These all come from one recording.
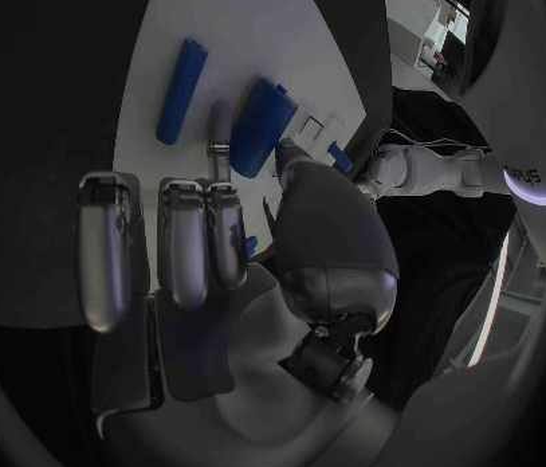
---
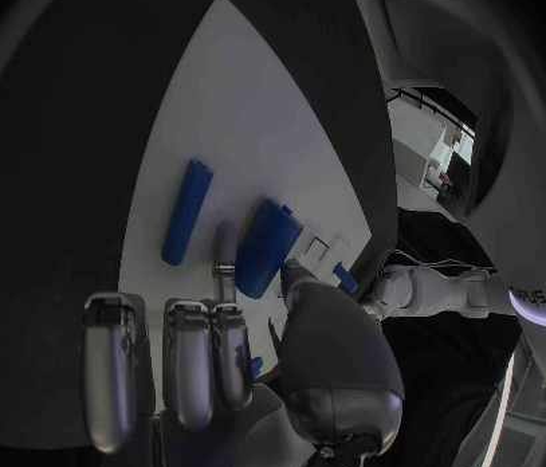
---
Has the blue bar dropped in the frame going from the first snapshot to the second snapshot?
yes
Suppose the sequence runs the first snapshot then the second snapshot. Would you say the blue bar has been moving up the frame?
no
